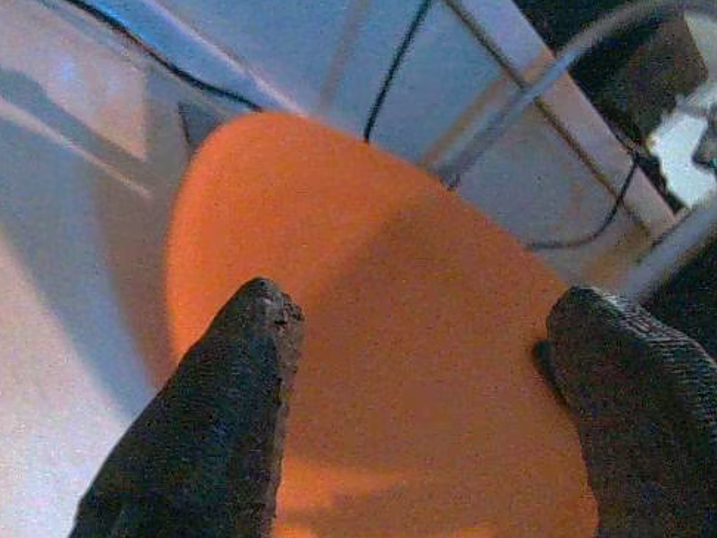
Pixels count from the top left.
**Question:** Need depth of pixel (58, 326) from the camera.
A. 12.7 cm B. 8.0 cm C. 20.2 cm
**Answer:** C. 20.2 cm

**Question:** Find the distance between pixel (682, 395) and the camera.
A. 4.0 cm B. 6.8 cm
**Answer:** B. 6.8 cm

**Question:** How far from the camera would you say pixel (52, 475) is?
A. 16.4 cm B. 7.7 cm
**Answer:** A. 16.4 cm

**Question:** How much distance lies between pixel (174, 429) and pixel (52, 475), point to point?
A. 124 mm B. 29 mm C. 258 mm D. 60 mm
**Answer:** A. 124 mm

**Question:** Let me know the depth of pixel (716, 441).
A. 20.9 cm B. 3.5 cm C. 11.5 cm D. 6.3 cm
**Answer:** D. 6.3 cm

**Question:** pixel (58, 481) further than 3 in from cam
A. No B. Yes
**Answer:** B. Yes

